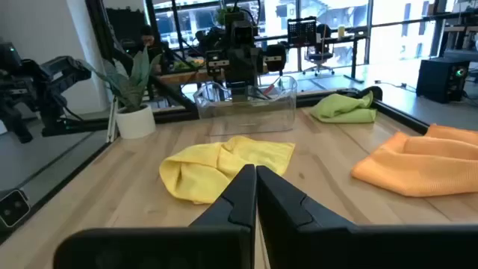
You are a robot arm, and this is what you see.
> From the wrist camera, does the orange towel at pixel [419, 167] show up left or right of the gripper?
Right
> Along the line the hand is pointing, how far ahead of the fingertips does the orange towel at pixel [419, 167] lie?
22.8 cm
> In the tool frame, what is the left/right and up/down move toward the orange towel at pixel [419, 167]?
26.3 cm to the right; 11.8 cm down
